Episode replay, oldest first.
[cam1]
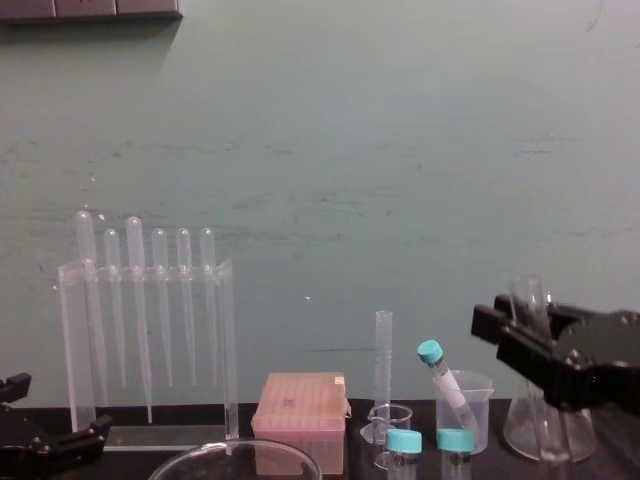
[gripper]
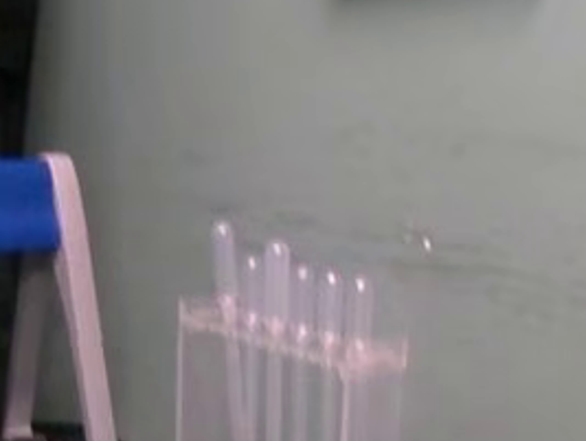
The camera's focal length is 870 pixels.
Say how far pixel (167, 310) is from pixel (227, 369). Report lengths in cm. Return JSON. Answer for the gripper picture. {"value_cm": 69}
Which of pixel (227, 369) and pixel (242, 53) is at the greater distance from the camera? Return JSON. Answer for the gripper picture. {"value": "pixel (242, 53)"}
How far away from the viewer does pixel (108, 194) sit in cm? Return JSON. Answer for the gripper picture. {"value_cm": 133}
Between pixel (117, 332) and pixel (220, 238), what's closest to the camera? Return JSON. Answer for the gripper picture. {"value": "pixel (220, 238)"}
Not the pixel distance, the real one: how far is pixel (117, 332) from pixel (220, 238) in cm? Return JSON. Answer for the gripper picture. {"value_cm": 84}
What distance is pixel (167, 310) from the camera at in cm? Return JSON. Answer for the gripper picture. {"value_cm": 124}
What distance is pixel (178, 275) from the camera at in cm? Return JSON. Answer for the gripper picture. {"value_cm": 122}
